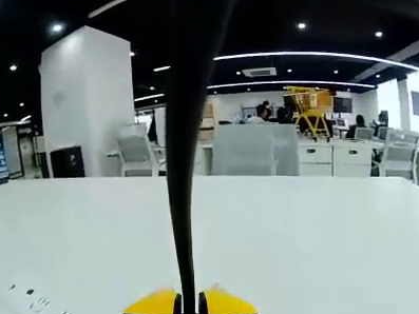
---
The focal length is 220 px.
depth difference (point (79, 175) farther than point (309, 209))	2.0 m
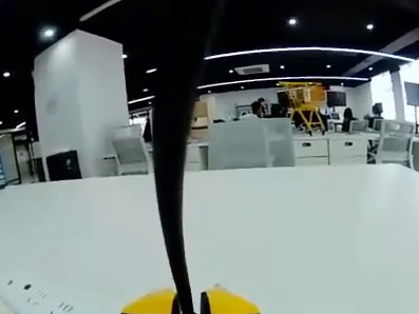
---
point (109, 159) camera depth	2.7 m
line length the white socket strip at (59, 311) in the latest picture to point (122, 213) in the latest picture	0.3 m
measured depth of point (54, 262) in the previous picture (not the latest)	0.2 m
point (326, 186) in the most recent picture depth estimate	0.4 m
